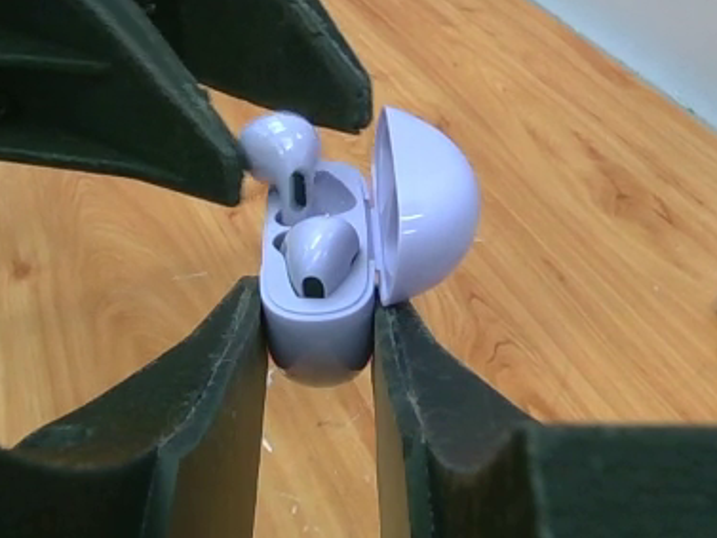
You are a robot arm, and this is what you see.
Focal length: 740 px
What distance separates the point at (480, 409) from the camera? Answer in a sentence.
Measured from the camera, the point at (480, 409) is 8.6 centimetres away.
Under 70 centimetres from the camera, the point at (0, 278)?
Yep
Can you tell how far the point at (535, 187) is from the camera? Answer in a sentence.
The estimated depth of the point at (535, 187) from the camera is 58.0 centimetres.
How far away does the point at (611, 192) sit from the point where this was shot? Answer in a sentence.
The point at (611, 192) sits 58.6 centimetres from the camera.
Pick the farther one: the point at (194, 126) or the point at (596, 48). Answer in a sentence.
For the point at (194, 126) versus the point at (596, 48), the deeper object is the point at (596, 48).
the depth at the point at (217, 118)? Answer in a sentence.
From the viewpoint of this photo, the point at (217, 118) is 13.9 centimetres away.
